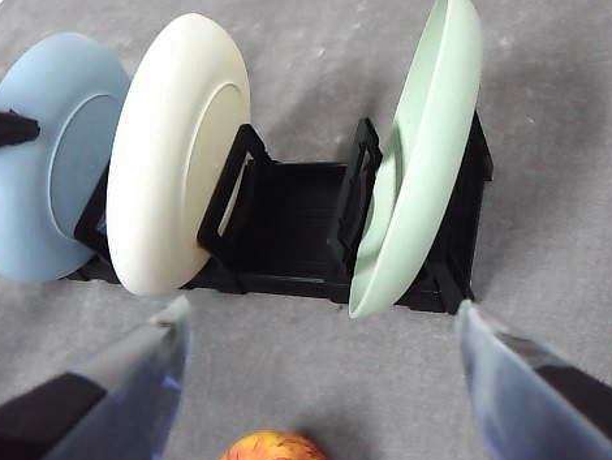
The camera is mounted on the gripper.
Input: Find the depth of the surface at (412, 314). (in millimetres) Digits only.
Output: 395
Input: Tell me the distance from the camera to the surface at (326, 13). (in millimetres) Digits only.
Output: 600
Input: I want the one farther from the camera, the surface at (384, 360) or the surface at (214, 286).
Output: surface at (214, 286)
Input: Tell me how far into the scene the surface at (155, 8) sits, measured from the camera. (in millimetres) Digits only.
Output: 746
